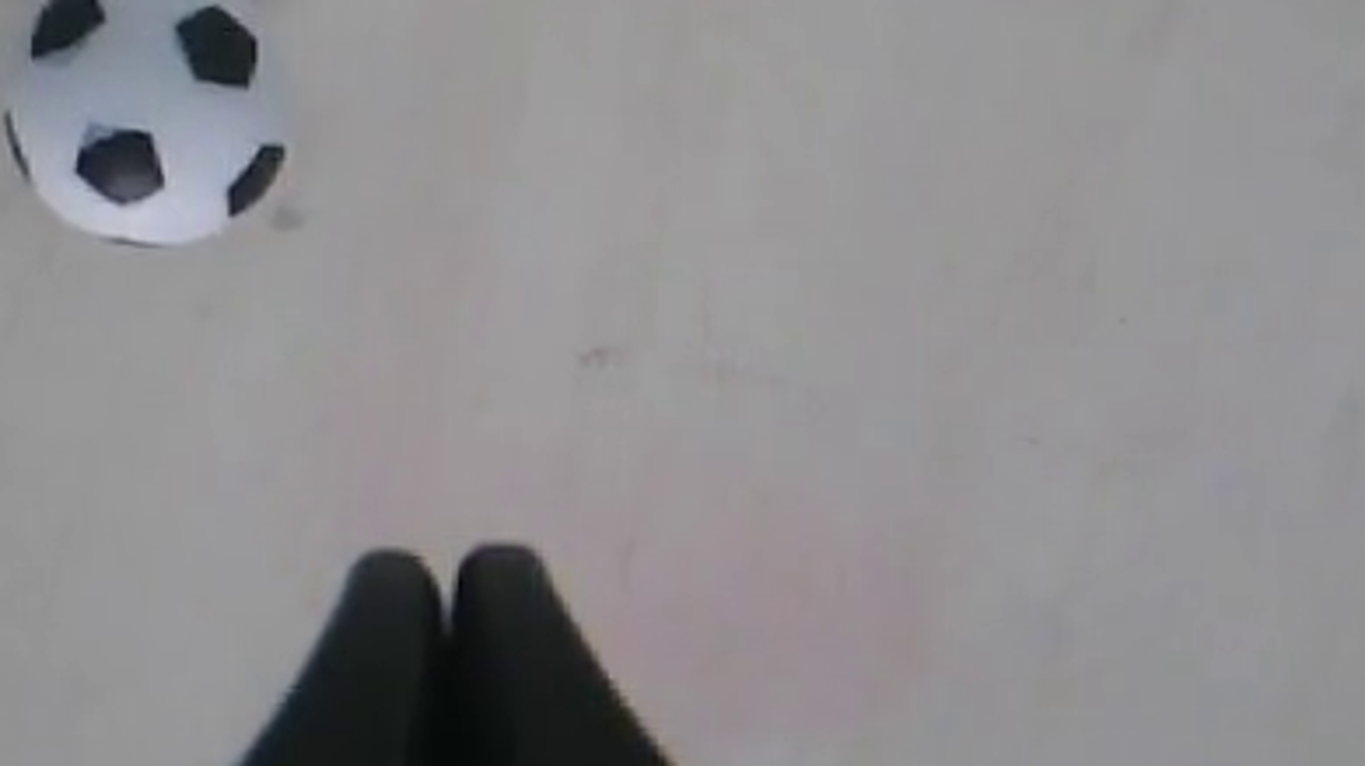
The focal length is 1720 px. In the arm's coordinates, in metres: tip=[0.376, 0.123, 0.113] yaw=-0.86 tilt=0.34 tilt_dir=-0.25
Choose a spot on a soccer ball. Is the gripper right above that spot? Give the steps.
Soccer ball: at (145, 113)
Spot straight below the gripper: (201, 307)
Error right in the picture ≈ -0.011 m
Error up in the picture ≈ 0.030 m
Picture right, in the arm's axes = (cos(yaw), sin(yaw)) = (cos(-0.86), sin(-0.86)) = (0.652, -0.758)
Picture up, in the arm's axes = (-sin(yaw), cos(yaw)) = (0.758, 0.652)
Move = error right × picture right + error up × picture up = -0.011 × (0.652, -0.758) + 0.030 × (0.758, 0.652) = (0.016, 0.028) m
Goal = tip + move = (0.376, 0.123) + (0.016, 0.028) = (0.392, 0.151) m
Distance to move = √(0.016² + 0.028²) = 0.032 m
Lined up (within 0.02 m)? 0.032 ≥ 0.02, so no
